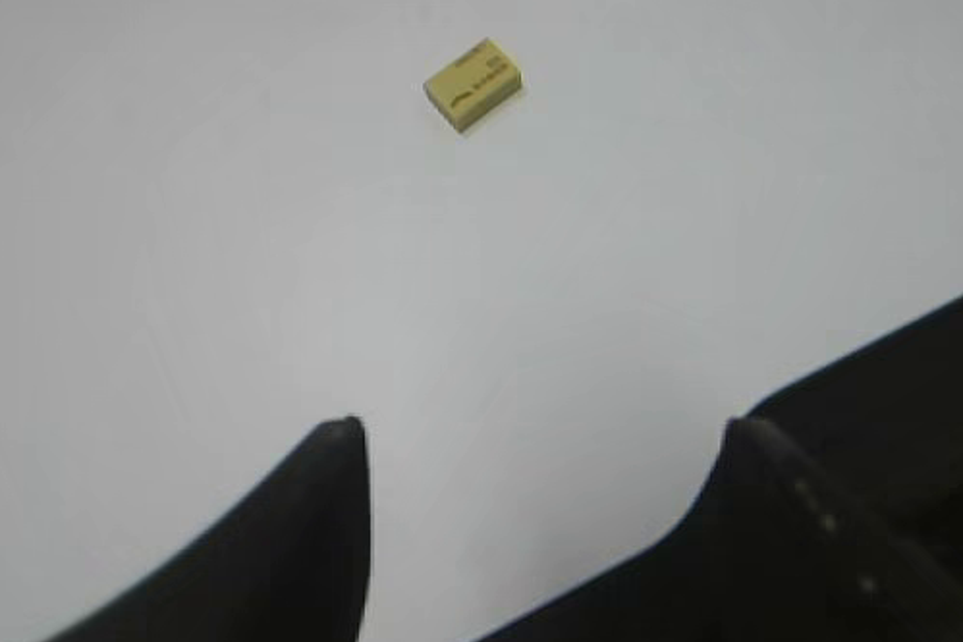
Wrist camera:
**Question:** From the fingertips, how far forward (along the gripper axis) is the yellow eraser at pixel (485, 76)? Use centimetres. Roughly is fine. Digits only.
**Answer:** 26

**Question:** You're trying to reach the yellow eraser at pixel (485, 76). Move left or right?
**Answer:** left

